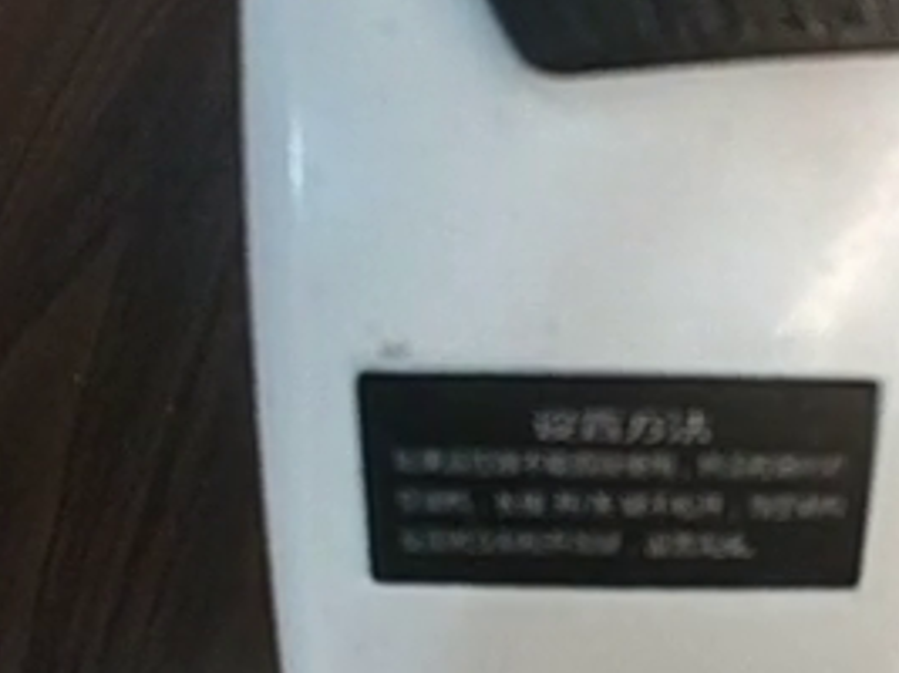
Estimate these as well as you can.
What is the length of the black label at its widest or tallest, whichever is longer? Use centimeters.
Around 3.5 centimetres
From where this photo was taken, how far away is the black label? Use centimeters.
Around 7.9 centimetres
